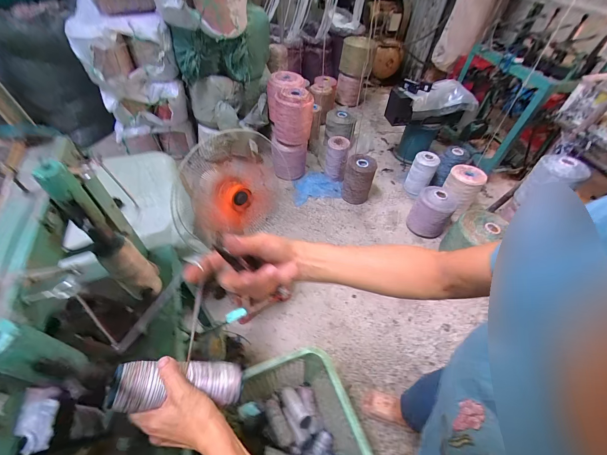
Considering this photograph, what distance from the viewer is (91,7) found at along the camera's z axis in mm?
1315

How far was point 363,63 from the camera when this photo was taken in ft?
6.94

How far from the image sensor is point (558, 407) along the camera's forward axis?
0.19 m

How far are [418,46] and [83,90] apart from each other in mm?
2533

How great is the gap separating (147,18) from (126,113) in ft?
1.67

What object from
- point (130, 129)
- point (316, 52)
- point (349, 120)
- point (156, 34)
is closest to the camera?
point (156, 34)

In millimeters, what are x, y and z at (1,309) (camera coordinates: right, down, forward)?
(-272, 74, 242)

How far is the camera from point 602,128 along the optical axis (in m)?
1.14

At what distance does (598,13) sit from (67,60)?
2840 millimetres

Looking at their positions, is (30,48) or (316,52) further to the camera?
(316,52)

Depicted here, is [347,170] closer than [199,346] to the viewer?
No

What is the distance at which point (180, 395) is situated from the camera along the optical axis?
315mm

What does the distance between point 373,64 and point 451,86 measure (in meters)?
0.84

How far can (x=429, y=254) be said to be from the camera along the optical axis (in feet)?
1.20

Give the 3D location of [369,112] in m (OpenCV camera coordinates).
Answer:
(0.575, -0.997, 2.309)

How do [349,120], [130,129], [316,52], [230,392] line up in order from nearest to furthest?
[230,392] → [130,129] → [349,120] → [316,52]

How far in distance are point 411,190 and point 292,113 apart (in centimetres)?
89.8

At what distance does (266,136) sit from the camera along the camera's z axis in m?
1.76

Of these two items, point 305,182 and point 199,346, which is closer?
point 199,346

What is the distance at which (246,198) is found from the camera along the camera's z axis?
0.87 m

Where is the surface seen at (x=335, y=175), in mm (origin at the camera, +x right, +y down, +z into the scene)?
(215, -349, 1785)

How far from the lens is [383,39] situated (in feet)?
7.49

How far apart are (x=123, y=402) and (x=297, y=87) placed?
1564mm
